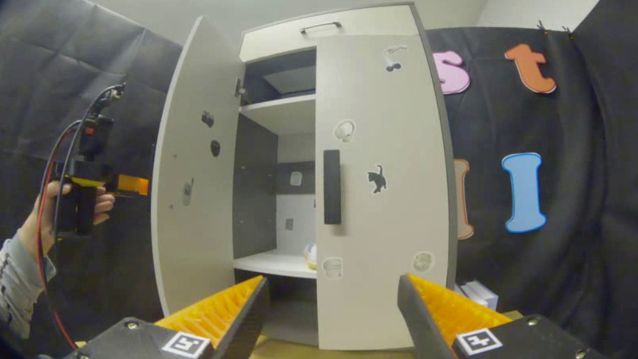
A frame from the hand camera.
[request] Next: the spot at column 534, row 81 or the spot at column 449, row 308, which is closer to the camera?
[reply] The spot at column 449, row 308 is nearer the lens.
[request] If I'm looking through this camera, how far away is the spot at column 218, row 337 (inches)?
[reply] Somewhere near 3.1 in.
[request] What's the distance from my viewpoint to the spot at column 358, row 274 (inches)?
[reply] Maybe 18.7 in.
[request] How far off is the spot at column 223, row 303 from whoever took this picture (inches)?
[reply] The depth is 4.3 in.
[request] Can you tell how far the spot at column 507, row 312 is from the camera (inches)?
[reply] It's 26.2 in away.
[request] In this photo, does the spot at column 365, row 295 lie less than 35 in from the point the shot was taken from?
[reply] yes
